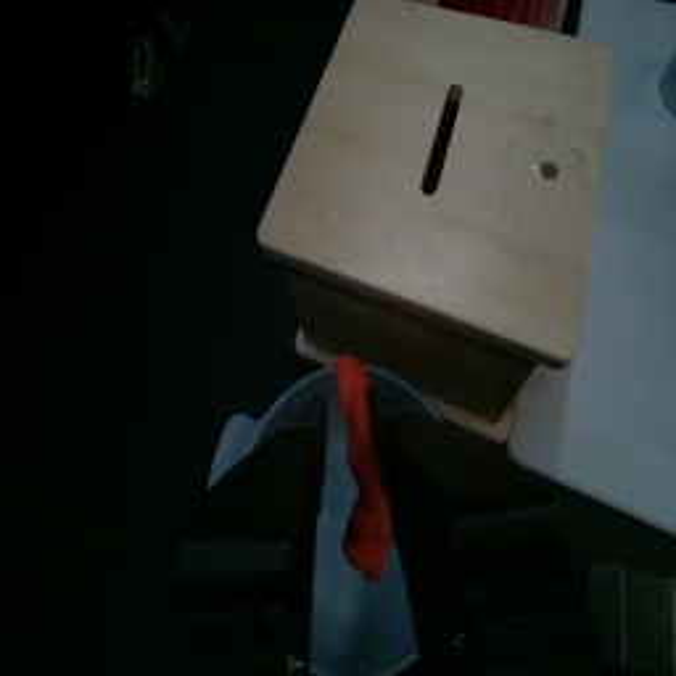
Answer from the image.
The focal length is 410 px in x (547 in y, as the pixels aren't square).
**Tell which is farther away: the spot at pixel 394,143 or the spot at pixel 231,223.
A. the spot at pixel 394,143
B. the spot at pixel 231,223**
B.

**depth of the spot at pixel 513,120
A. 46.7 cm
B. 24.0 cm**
B.

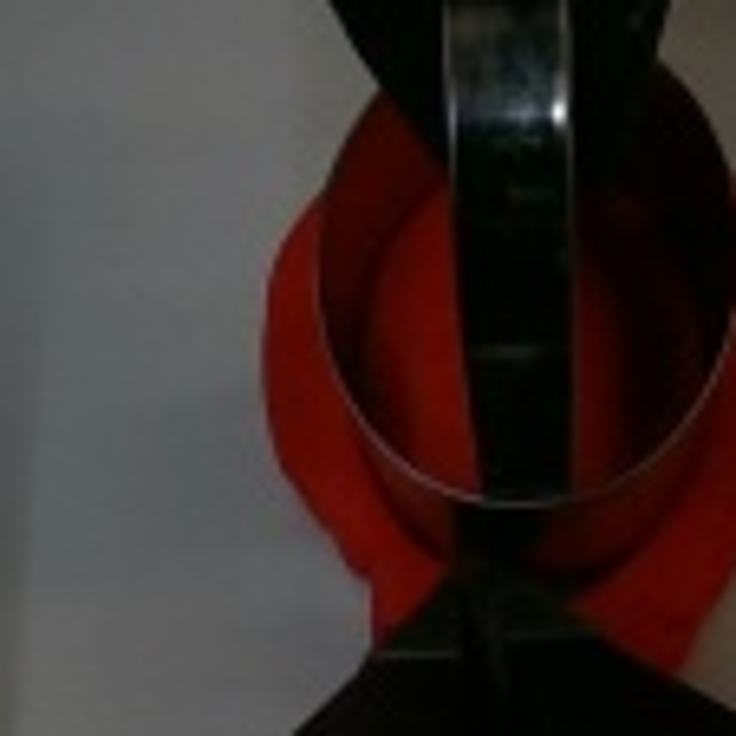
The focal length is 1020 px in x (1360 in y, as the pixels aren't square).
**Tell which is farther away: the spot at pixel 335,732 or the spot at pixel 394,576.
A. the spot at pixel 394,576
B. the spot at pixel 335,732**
A.

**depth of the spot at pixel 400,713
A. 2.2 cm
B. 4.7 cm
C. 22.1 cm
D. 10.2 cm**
D.

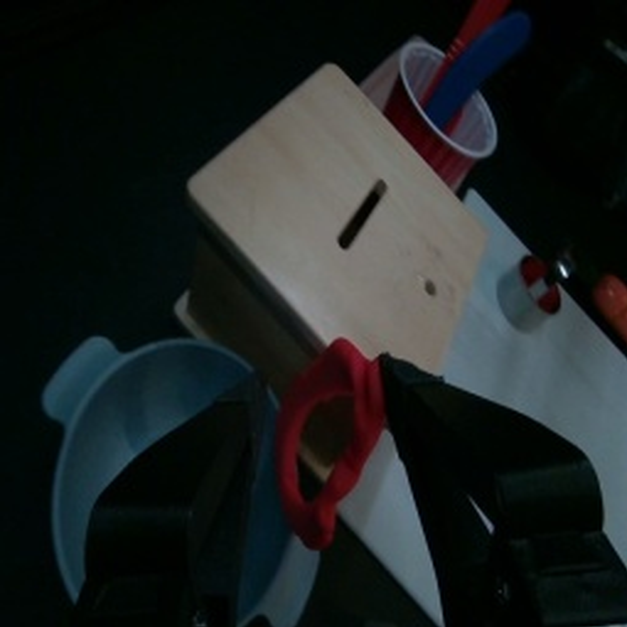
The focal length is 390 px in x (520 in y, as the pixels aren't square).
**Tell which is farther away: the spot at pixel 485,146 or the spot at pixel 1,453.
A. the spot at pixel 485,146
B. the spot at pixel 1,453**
A.

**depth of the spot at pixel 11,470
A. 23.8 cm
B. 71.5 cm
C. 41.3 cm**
A.

